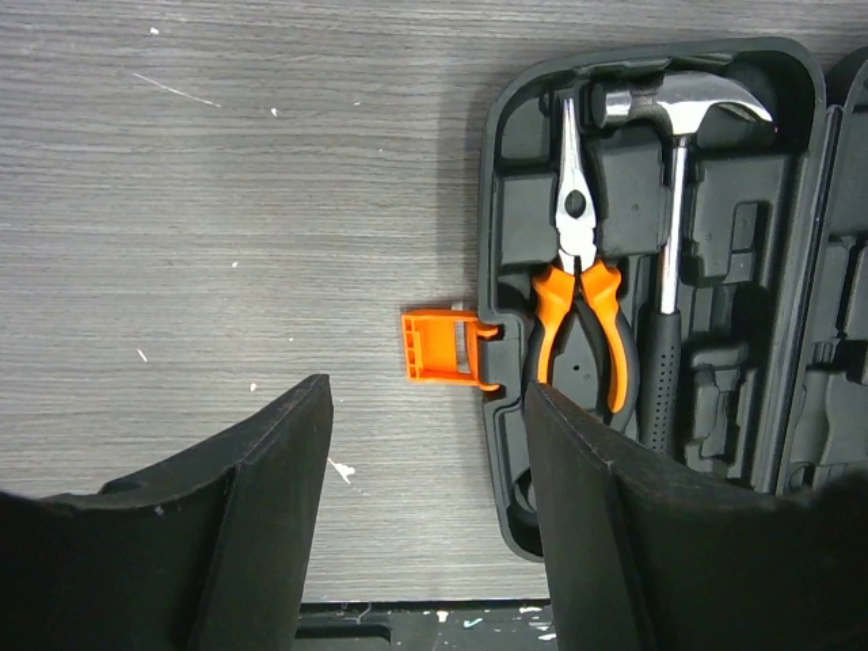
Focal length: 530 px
Input: Which way would a fan aimed from the orange latch at column 445, row 349 at the hammer at column 674, row 204 push the air, right or left as seen by the camera? Return JSON.
Output: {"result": "right"}
Input: From the camera's view, which side of the hammer at column 674, row 204 should I push, right or left, to slide it away from the orange latch at column 445, row 349? Return JSON.
Output: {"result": "left"}
